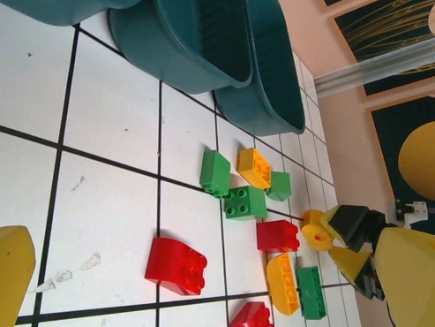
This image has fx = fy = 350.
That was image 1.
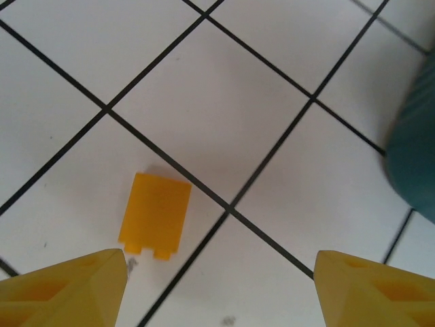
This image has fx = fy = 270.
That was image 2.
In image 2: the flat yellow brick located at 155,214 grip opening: 3.1 cm
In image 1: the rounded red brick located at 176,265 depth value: 26.9 cm
